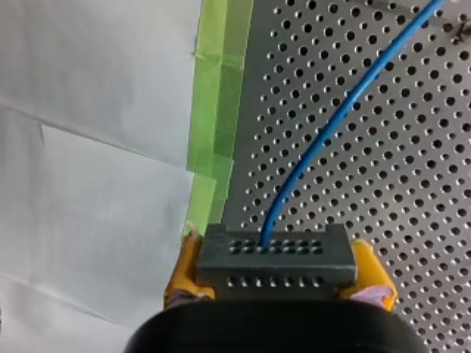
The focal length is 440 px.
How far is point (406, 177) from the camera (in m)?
0.43
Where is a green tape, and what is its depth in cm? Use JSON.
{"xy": [234, 16], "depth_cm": 42.2}
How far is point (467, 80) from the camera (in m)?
0.39
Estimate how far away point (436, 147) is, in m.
0.42
